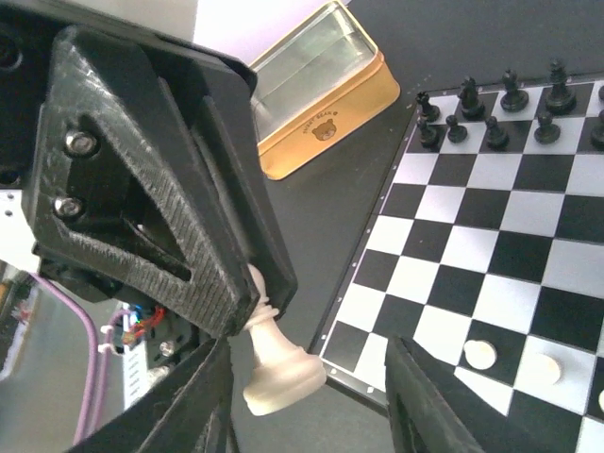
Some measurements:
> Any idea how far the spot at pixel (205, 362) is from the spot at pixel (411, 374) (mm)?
41 mm
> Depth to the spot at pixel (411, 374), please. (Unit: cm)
7.2 cm
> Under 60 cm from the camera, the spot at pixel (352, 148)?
yes
